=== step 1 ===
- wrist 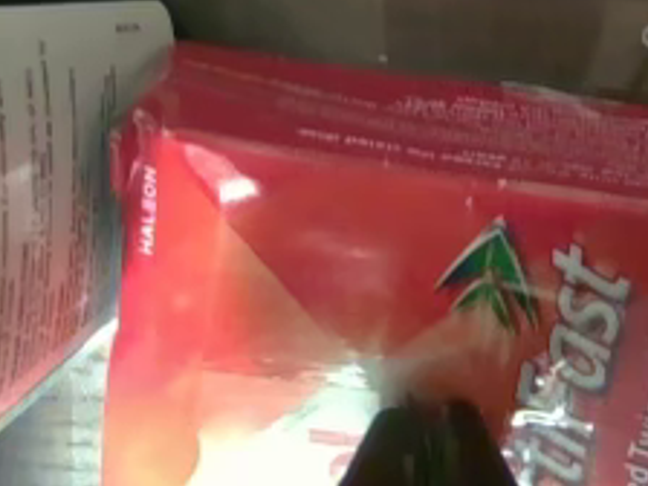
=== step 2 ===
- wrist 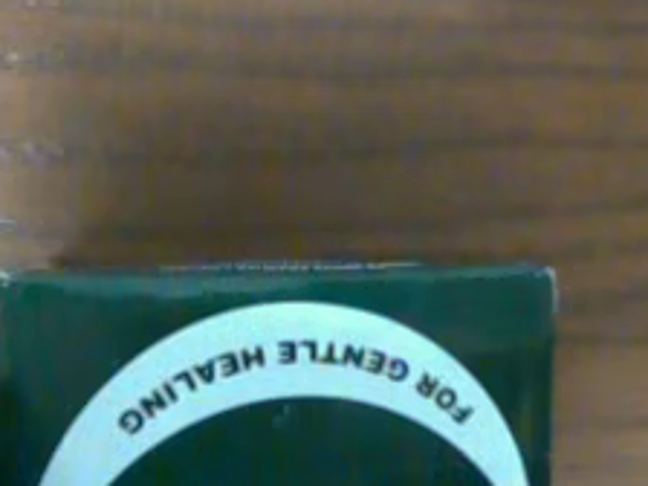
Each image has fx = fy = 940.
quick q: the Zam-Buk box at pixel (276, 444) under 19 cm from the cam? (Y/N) Y
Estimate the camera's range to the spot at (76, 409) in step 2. ~9.8 cm
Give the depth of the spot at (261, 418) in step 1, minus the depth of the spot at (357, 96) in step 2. -3.3 cm
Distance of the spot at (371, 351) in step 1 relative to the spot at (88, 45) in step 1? ~4.5 cm
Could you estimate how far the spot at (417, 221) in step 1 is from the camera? ~9.5 cm
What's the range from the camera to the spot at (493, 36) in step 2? ~13.9 cm
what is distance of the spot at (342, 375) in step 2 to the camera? ~10.1 cm
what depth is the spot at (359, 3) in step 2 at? ~13.7 cm
